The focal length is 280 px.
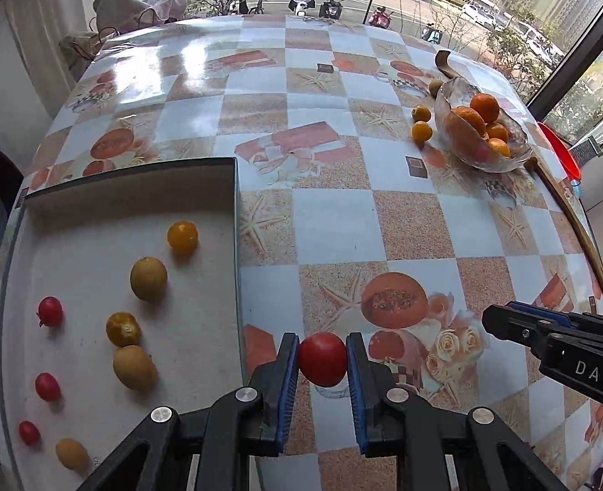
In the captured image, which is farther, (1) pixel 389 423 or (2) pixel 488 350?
(2) pixel 488 350

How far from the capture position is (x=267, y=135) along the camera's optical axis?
0.240 metres

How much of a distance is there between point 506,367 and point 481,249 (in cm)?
10.9

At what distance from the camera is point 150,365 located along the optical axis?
0.445ft

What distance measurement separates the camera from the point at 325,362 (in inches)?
4.09

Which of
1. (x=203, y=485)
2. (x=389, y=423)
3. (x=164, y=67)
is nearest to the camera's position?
(x=203, y=485)

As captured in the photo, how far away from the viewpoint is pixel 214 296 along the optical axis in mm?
175

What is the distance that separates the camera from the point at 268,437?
6.2cm

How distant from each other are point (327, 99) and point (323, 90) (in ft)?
0.059

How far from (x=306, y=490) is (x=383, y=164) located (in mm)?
266

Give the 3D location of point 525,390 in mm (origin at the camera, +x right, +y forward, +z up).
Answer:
(197, 165, -125)

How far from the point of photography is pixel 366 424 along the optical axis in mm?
63

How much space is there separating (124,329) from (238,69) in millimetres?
300

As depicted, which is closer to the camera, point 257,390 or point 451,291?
point 257,390

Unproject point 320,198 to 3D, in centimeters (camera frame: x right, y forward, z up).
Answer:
(1.4, 21.8, 3.7)

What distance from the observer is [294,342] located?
107 millimetres

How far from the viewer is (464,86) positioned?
0.262 meters

